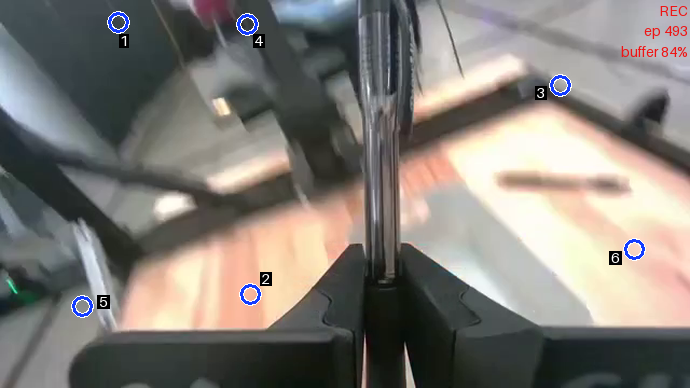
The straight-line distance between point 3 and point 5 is 81.4cm.
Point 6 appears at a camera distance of 33.1cm.
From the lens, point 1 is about 328.6cm away.
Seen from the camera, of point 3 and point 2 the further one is point 3.
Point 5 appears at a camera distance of 53.5cm.
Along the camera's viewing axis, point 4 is 44.8cm out.
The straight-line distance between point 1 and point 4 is 377.3cm.
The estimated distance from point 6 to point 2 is 42.0cm.
